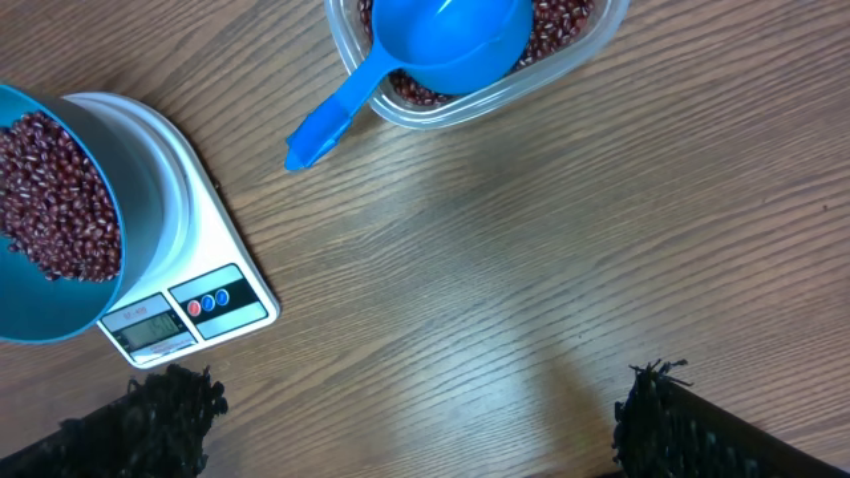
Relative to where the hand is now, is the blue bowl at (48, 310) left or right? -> Left
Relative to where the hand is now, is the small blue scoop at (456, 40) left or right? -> Right
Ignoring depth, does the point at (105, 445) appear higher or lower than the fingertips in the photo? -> Lower
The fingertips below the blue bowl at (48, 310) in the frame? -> Yes
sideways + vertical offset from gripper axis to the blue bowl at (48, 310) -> 26.5cm left, 10.1cm down
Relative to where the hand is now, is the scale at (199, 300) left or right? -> Left
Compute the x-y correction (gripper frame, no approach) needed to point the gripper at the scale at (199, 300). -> 18.5cm left, 12.5cm down
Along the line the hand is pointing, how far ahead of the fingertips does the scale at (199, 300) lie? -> 22.8cm
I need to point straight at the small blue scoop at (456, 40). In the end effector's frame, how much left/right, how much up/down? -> 1.8cm right, 7.1cm up
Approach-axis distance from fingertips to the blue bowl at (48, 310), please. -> 17.9cm
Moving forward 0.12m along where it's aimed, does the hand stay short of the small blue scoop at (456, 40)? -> Yes
